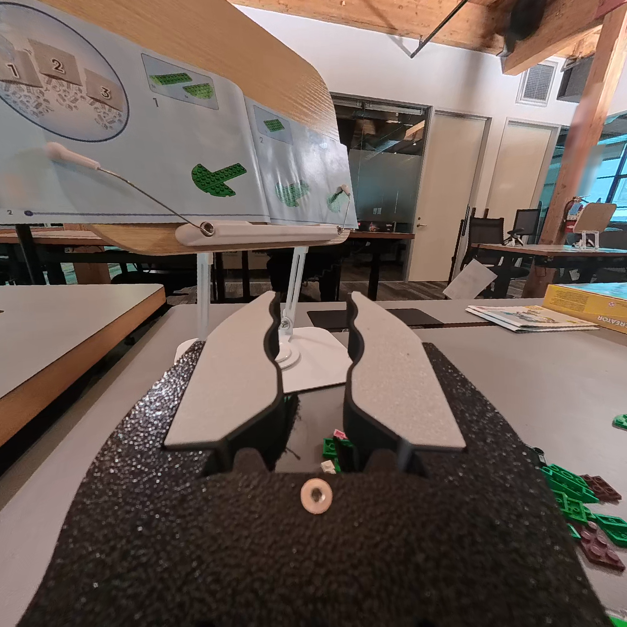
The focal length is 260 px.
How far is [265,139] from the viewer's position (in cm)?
28.0

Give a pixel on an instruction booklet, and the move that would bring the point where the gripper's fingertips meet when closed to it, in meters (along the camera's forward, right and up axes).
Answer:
[142,142], offset (0.045, -0.123, 0.114)

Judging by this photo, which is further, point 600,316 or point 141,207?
point 600,316

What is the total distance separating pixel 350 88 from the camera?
3.300m

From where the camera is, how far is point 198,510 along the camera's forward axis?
47mm

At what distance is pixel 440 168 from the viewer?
154.28 inches

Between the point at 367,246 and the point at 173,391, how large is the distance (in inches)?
69.77

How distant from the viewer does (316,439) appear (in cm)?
22.5

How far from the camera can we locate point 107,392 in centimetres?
27.1

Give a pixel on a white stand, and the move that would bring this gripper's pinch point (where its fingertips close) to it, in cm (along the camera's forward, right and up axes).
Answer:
(305, 366), offset (18.6, -1.0, -7.6)

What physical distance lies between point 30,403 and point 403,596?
0.292m

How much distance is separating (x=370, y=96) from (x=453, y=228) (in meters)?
2.260

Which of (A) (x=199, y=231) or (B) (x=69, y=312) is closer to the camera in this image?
(A) (x=199, y=231)

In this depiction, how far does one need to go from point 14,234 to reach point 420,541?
2.142 meters

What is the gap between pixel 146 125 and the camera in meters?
0.191

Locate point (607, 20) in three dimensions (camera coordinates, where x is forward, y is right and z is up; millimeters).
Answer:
(2515, 2812, 2806)

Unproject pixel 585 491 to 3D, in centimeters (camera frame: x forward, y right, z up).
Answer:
(17.9, 18.5, -12.1)

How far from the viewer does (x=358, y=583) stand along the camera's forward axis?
4.0cm

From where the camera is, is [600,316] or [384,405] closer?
[384,405]
